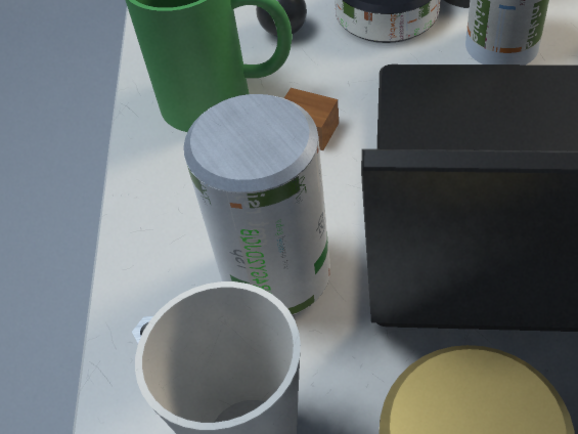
[request] The laptop near (x=575, y=207) is less than 49 cm from camera, true? Reply YES or NO.
[reply] YES
[request] The can near (x=262, y=196) is less than 10 cm from camera, true? Reply YES or NO.
[reply] NO
[request] The spot at (x=353, y=225) is less than 26 cm from camera, true? Reply YES or NO.
[reply] NO
[request] The ball near (x=290, y=5) is less than 120 cm from camera, true? Reply YES or NO.
[reply] YES
